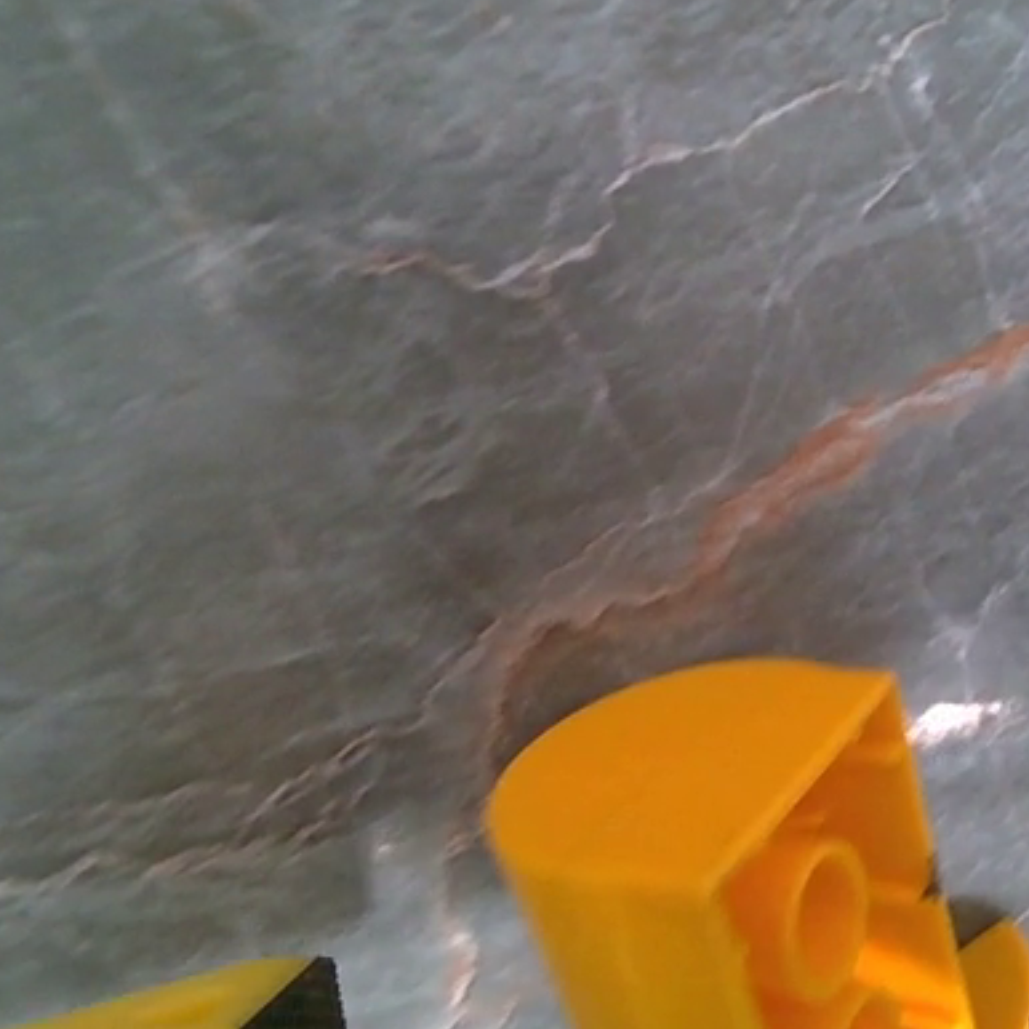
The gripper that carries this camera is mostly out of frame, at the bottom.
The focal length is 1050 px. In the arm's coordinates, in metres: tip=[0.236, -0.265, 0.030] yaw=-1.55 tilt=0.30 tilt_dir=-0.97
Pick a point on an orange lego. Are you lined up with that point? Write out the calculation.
Orange lego: at (715, 838)
Spot straight below the gripper: (688, 1009)
Error right in the picture ≈ -0.001 m
Error up in the picture ≈ 0.023 m
Picture right, in the arm's axes = (cos(yaw), sin(yaw)) = (cos(-1.55), sin(-1.55)) = (0.021, -1.000)
Picture up, in the arm's axes = (-sin(yaw), cos(yaw)) = (1.000, 0.021)
Move = error right × picture right + error up × picture up = -0.001 × (0.021, -1.000) + 0.023 × (1.000, 0.021) = (0.023, 0.001) m
Target = tip + move = (0.236, -0.265) + (0.023, 0.001) = (0.259, -0.264) m
Distance to move = √(0.023² + 0.001²) = 0.023 m
Lined up (within 0.02 m)? 0.023 ≥ 0.02, so no
